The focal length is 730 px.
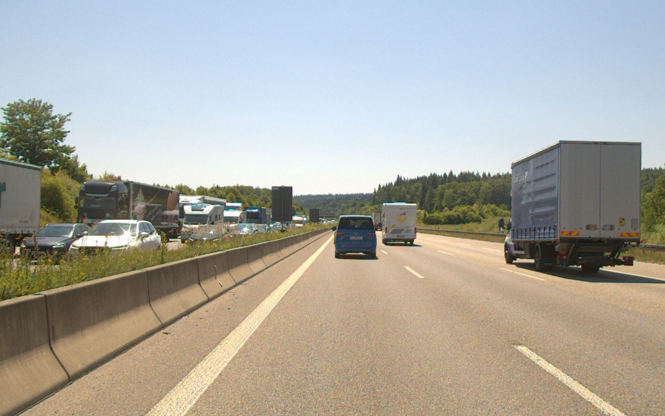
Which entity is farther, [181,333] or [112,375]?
[181,333]

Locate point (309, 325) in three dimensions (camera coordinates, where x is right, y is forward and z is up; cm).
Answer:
(-34, 1097, -168)

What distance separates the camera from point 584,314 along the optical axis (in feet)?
41.7

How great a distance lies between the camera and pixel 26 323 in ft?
20.9

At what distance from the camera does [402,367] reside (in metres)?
7.91

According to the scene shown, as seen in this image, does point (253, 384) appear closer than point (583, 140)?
Yes

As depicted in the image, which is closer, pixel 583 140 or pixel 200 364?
pixel 200 364

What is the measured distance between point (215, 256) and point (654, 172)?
13.2 meters

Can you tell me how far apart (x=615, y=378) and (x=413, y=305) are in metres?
6.61

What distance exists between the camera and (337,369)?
25.4 feet

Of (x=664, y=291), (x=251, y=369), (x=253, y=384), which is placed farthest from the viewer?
(x=664, y=291)

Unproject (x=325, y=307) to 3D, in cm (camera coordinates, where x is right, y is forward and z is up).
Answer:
(-12, 1348, -175)

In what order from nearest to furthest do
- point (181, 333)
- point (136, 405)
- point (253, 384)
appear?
point (136, 405) < point (253, 384) < point (181, 333)

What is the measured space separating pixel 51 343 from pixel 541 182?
20058 millimetres

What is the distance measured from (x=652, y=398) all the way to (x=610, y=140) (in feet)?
52.5

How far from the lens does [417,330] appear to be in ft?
34.7

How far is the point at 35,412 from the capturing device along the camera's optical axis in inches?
234

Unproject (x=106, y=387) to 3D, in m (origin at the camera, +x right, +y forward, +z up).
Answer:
(-2.10, 6.88, -1.59)

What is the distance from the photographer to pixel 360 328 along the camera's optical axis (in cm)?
1080

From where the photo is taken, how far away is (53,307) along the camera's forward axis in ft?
23.0

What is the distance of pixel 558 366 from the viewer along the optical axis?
8.00 metres

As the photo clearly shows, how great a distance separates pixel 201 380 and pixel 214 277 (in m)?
8.21

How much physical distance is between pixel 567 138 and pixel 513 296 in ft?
24.4
